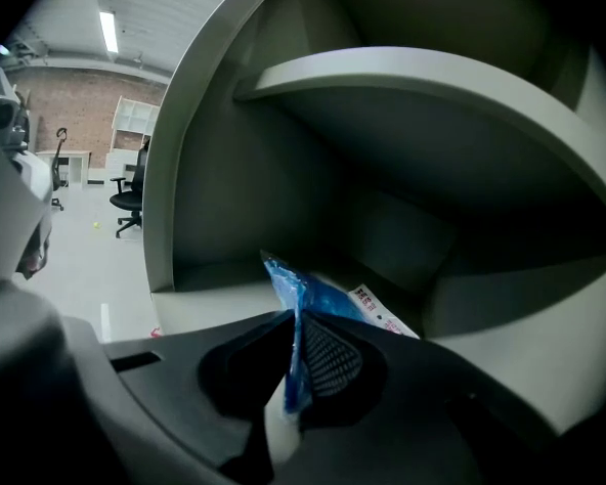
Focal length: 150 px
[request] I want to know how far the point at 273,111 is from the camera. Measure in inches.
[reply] 5.4
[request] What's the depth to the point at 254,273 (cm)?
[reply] 20.6
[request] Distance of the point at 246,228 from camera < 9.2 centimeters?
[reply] No.
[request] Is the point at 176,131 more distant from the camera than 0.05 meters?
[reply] Yes.
